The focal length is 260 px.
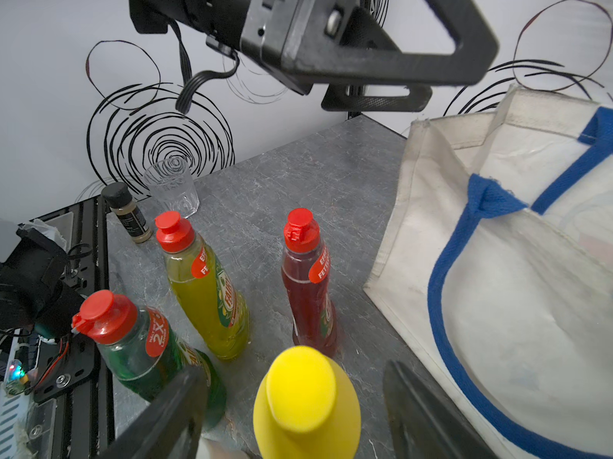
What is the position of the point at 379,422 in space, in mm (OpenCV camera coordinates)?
(80, 198, 288)

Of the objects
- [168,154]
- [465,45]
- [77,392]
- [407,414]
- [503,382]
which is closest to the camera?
[407,414]

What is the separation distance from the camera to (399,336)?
34.6 centimetres

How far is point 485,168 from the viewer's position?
0.307 metres

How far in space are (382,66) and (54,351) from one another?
0.493 m

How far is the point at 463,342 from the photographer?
277 millimetres

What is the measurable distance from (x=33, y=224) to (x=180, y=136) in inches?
13.27

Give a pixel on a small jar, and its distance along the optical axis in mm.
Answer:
[127, 214], 434 mm

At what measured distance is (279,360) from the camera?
0.104m

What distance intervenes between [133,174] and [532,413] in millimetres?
757

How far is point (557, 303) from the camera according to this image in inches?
7.18

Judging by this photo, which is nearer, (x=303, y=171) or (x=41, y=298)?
(x=41, y=298)

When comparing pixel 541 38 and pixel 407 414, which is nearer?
pixel 407 414

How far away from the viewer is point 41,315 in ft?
1.021

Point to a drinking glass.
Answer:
(172, 191)

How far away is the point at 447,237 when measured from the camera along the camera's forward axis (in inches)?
9.74

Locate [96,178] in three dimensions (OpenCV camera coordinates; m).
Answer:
(-0.476, -0.107, 0.557)

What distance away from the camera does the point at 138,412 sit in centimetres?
30.0

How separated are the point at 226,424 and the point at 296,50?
1.133 feet
